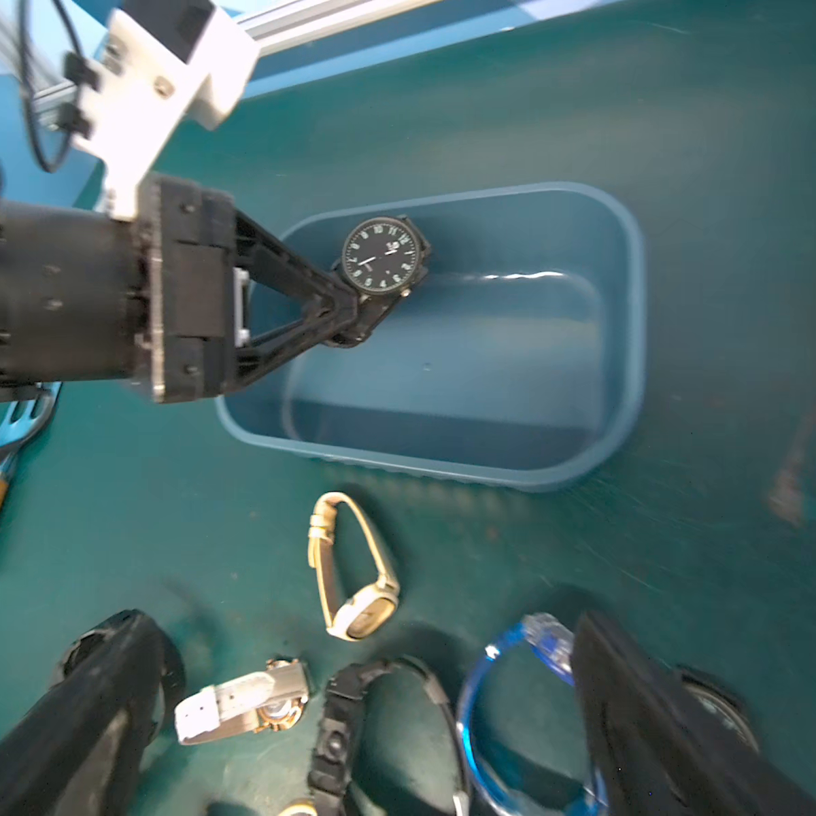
Which object has less sideways clearance from the picture's right border, the black-banded watch at (381, 727) or the white-strapped watch at (239, 706)?
the black-banded watch
When the black-banded watch at (381, 727) is pulled away from the white-strapped watch at (239, 706), which side of the black-banded watch at (381, 727) goes first, right or left?
right
